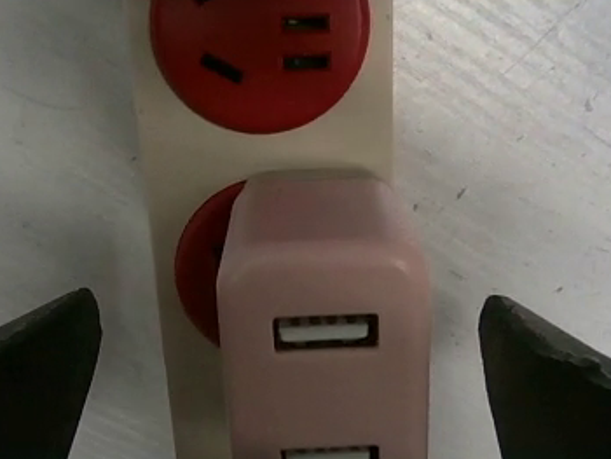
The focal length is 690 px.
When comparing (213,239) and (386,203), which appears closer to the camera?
(386,203)

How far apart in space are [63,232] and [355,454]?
97 mm

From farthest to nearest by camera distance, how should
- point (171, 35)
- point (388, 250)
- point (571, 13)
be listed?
point (571, 13), point (171, 35), point (388, 250)

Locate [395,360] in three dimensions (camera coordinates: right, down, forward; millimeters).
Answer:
(11, 16, 82)

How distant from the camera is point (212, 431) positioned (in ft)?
0.455

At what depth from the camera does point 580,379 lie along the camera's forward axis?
9.6 centimetres

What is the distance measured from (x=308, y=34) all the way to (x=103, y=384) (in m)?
0.103

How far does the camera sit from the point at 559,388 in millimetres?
104

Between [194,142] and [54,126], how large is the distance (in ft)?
0.148

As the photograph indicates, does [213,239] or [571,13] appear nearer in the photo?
[213,239]

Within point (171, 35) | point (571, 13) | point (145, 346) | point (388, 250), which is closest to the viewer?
point (388, 250)

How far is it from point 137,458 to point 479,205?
107mm

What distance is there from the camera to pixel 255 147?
0.400 ft

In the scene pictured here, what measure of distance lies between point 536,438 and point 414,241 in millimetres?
52

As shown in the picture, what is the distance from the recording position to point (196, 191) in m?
0.124

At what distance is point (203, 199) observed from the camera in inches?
4.91

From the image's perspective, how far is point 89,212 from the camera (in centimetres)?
15.5

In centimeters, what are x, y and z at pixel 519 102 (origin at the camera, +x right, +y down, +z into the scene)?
(4.7, -2.8, 14.9)

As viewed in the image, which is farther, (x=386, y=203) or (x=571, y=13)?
(x=571, y=13)

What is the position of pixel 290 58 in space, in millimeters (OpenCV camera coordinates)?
(-2, -29, 116)

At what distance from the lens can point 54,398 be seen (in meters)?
0.127

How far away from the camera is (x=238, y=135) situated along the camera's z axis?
0.121 meters

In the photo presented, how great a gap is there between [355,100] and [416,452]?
61 millimetres
